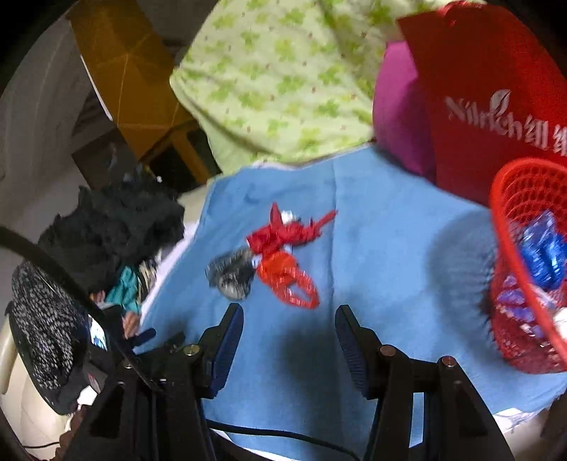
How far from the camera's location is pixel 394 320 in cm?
22.1

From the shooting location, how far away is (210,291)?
450mm

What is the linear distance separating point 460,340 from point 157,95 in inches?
56.04

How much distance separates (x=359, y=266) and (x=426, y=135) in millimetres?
298

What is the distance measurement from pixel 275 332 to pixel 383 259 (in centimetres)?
18.7

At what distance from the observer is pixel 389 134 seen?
429 millimetres

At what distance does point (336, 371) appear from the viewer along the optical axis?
0.211 m

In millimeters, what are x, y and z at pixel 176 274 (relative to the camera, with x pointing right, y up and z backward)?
(-334, -74, -593)

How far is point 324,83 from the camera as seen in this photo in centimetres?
75.5

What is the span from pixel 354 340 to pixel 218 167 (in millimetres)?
1290

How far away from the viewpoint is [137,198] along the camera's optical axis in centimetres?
78.0

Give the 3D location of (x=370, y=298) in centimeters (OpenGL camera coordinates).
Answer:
(10.5, -6.1, -25.9)

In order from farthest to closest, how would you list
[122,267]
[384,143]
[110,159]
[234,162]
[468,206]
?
[110,159] → [234,162] → [122,267] → [384,143] → [468,206]

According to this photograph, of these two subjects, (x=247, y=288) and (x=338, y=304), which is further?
(x=247, y=288)

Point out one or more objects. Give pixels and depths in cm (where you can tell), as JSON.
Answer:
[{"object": "red paper bag", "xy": [489, 91]}, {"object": "black cable", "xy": [276, 434]}, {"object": "green patterned blanket", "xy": [280, 78], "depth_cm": 78.6}, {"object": "red mesh basket", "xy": [510, 226]}]

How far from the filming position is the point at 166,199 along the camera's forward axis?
0.841m

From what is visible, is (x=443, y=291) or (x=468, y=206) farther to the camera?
(x=468, y=206)

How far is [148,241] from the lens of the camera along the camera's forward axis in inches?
27.48
